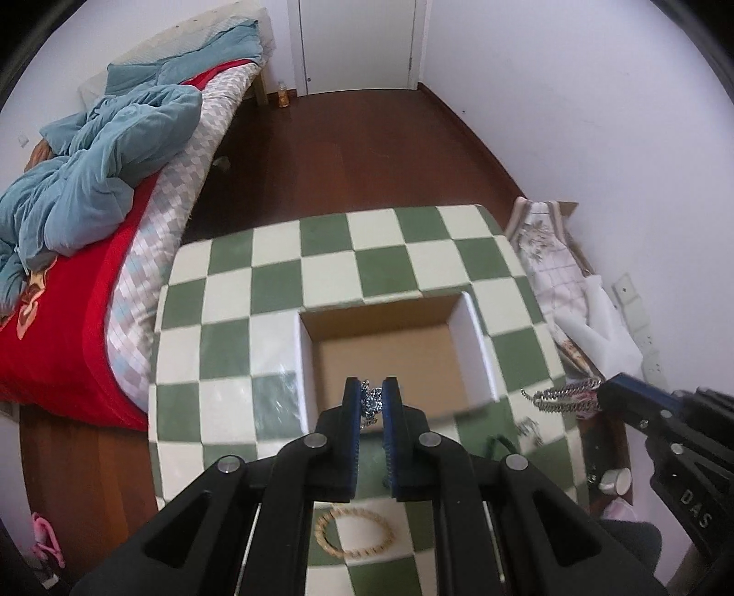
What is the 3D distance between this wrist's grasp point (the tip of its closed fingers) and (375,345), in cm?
20.3

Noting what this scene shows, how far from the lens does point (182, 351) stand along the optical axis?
32.1 centimetres

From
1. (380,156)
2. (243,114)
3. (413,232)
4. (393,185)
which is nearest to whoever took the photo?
(413,232)

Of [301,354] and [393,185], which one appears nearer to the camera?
[301,354]

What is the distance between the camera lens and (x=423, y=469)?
6.8cm

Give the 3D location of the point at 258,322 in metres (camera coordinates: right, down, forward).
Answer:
(-0.142, 0.014, 0.344)

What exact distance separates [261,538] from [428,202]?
3.904 feet

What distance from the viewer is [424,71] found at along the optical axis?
5.091 feet

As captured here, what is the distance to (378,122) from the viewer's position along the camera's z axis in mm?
1418

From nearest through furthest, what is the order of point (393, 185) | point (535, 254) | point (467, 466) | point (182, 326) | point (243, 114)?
point (467, 466)
point (182, 326)
point (535, 254)
point (393, 185)
point (243, 114)

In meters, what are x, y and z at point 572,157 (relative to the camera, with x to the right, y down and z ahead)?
(0.711, -0.540, 0.681)

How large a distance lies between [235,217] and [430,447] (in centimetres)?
120.2

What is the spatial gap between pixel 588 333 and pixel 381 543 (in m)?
0.64

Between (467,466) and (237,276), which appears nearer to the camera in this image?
(467,466)

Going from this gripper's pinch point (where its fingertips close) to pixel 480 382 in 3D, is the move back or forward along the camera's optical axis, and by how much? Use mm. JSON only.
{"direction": "forward", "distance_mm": 136}

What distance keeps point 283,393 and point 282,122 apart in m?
1.78

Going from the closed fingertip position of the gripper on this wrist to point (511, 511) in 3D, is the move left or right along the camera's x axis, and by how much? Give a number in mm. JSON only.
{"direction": "right", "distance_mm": 34}

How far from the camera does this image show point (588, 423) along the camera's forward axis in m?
0.66

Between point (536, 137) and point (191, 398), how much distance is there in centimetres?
132.3

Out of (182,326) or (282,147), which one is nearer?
(182,326)

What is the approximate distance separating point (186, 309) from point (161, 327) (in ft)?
0.17

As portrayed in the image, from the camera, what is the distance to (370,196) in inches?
42.97

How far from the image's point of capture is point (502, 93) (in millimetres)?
902

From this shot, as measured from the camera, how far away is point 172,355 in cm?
31.7

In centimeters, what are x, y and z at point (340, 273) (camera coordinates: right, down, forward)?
(-3.9, -5.2, 38.0)

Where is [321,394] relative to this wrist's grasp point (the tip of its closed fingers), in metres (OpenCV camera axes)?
(-0.053, 0.059, 0.174)

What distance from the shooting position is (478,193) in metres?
1.14
